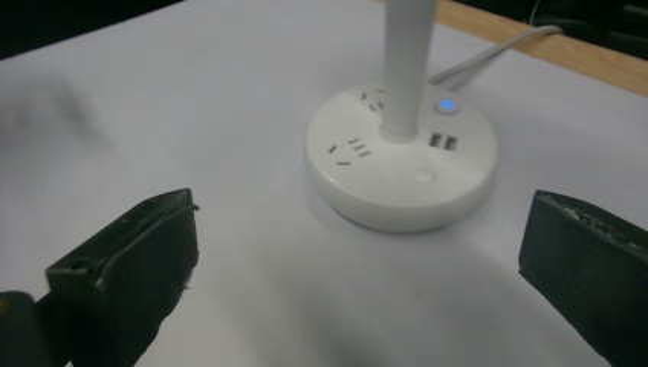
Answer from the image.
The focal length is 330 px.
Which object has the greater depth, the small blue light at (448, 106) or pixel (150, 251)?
small blue light at (448, 106)
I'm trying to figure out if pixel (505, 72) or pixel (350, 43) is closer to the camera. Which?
pixel (505, 72)
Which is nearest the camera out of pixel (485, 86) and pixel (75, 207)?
pixel (75, 207)
